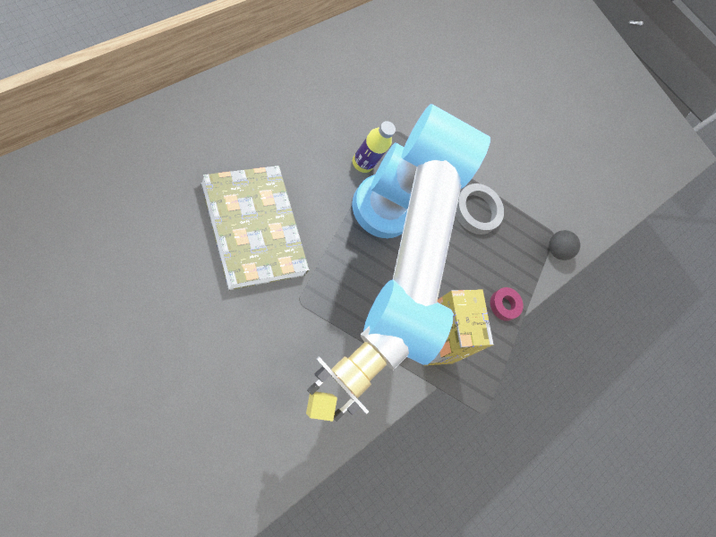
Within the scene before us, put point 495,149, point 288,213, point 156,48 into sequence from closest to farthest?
point 156,48, point 288,213, point 495,149

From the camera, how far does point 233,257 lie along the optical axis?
1.274 metres

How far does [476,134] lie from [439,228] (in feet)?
0.540

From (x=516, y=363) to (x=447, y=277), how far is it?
96.6cm

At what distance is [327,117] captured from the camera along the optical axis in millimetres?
1486

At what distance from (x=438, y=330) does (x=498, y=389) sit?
1.241 meters

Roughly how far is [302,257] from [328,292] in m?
0.089

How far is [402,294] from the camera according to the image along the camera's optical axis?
1.097 metres

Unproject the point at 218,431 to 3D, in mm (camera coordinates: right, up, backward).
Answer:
(-238, -279, -1197)

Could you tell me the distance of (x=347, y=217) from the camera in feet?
4.658

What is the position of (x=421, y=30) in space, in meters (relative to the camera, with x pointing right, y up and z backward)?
(0.152, 0.563, -1.658)

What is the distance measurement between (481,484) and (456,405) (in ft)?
0.805

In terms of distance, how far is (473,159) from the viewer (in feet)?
3.660

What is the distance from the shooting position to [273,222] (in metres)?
1.324

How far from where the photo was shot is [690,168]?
1.811 meters

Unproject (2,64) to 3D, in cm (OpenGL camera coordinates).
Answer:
(-104.5, 59.8, -205.7)

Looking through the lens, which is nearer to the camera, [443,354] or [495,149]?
[443,354]

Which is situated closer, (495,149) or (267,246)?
(267,246)

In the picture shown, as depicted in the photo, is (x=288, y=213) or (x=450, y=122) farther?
(x=288, y=213)

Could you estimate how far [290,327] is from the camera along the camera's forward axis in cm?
130.3

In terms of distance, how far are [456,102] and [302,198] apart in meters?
0.471

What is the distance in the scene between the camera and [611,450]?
7.608 ft

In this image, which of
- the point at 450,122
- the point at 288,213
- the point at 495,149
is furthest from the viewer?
the point at 495,149
